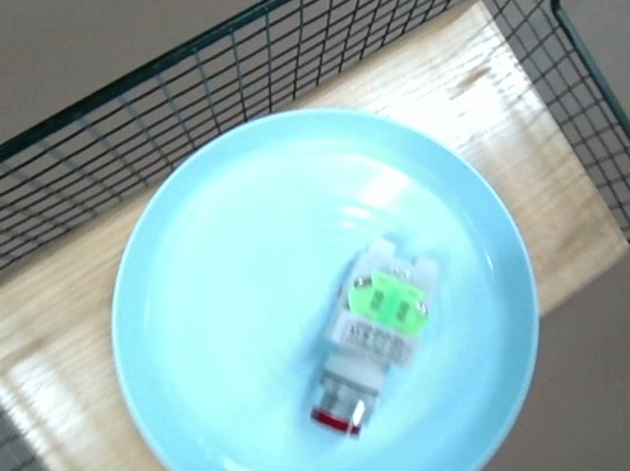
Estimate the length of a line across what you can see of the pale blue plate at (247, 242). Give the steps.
Physical span ≈ 18.4 cm
Opposite edges: (113, 322), (536, 322)
Span in pixels = 536 - 113 = 423 px
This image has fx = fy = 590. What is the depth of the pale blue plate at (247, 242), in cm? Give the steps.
Depth = focal length · physical span / span in pixels = 590 · 18.4 / 423 = 25.7 cm
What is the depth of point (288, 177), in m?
0.27
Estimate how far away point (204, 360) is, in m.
0.26
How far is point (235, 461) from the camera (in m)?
0.26
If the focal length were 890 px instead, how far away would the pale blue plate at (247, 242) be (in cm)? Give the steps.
Depth = focal length · physical span / span in pixels = 890 · 18.4 / 423 = 38.7 cm
